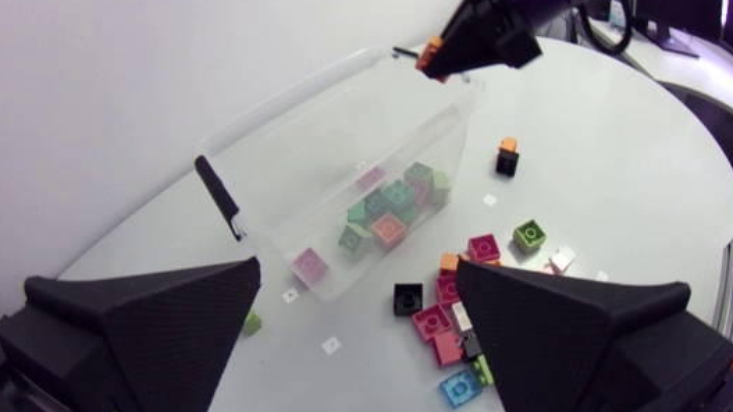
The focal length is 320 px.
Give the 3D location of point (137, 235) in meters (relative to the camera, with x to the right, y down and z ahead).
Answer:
(-0.429, 0.064, 0.478)

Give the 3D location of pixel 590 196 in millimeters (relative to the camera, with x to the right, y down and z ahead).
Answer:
(339, -8, 391)

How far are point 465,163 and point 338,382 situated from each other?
0.357 metres

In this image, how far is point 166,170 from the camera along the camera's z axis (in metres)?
0.546

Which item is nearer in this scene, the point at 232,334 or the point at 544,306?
the point at 544,306

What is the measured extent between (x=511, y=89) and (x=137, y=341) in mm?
705

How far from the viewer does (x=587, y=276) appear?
319 mm

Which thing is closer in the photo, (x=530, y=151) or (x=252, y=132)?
(x=252, y=132)

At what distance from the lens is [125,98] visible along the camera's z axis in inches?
16.40

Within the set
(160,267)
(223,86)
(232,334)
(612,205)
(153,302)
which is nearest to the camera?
(153,302)

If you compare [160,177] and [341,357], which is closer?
[341,357]

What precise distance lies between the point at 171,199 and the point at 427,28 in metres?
0.807

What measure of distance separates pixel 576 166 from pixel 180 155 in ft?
2.402

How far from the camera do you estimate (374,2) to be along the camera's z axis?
65.1 cm

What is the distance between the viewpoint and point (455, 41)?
19.1 cm

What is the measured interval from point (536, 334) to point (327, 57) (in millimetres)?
719

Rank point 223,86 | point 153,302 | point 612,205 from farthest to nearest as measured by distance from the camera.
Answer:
point 223,86 > point 612,205 > point 153,302

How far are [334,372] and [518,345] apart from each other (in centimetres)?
29.1

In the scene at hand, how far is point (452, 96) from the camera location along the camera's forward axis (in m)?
0.345

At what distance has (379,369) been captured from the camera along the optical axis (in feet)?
0.992

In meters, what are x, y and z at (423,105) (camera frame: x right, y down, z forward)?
(0.075, -0.130, 0.391)

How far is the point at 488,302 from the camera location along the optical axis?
80 millimetres

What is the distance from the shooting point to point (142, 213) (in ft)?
1.691
